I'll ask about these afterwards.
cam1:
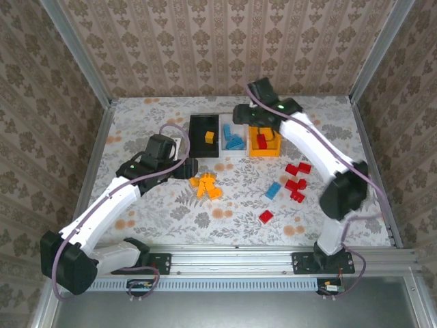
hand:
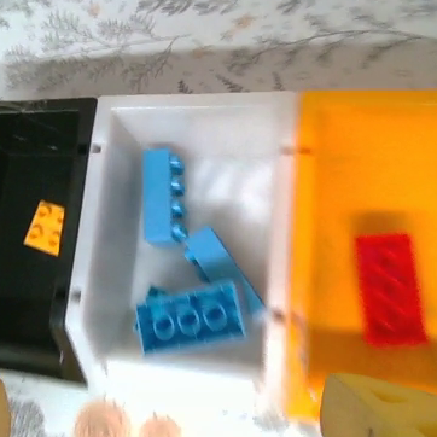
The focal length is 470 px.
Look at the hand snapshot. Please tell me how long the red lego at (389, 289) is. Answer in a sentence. In real life, the red lego at (389, 289) is about 6.4cm long.
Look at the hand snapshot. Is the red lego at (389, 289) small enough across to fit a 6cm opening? yes
